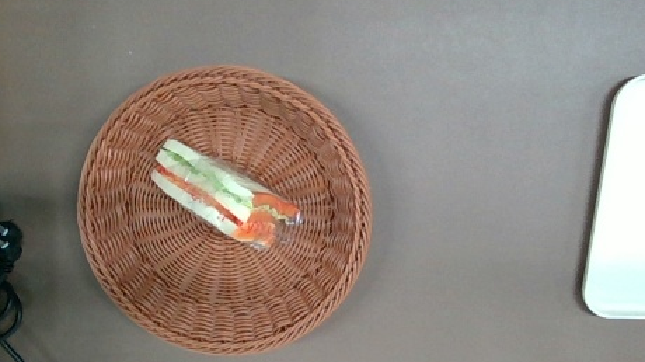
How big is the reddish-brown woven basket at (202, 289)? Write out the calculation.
Real size ~ 29.1 cm
Opposite edges: (79, 209), (370, 209)
Size in the image = 370 - 79 = 291 px
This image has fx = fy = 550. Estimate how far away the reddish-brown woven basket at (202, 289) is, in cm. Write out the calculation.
Depth = focal length * real size / size in the image = 550 * 29.1 / 291 = 55.0 cm
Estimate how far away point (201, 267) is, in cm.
59.9
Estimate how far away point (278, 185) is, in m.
0.574
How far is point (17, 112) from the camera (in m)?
0.573
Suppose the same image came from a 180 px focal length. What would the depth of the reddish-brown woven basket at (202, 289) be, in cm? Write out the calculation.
Depth = focal length * real size / size in the image = 180 * 29.1 / 291 = 18.0 cm
